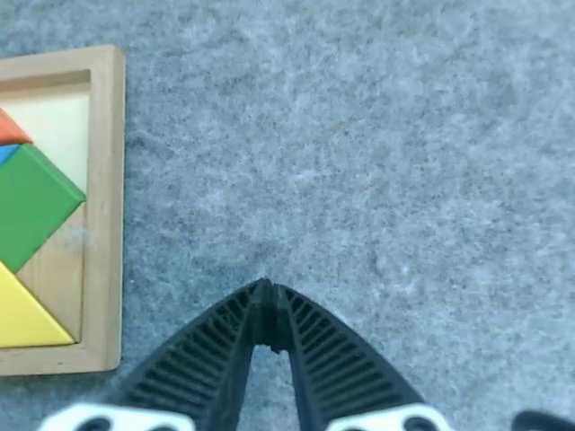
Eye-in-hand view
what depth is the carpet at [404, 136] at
about 0.146 m
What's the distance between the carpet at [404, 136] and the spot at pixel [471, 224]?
about 0.039 m
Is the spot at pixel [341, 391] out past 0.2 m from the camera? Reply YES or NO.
NO
